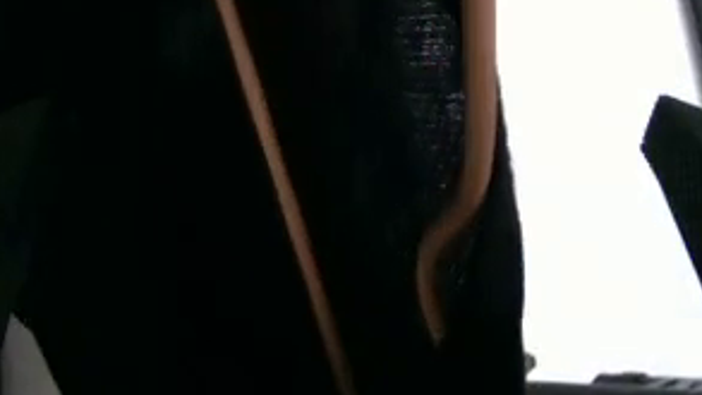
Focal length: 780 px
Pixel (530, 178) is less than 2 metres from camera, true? Yep.
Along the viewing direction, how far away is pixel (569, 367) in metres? 1.27
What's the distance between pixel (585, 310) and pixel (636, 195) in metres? 0.22
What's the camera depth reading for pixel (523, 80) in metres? 1.33
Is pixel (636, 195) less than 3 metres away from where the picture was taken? Yep.
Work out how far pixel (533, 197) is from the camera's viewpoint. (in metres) 1.30
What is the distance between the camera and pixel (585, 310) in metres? 1.29
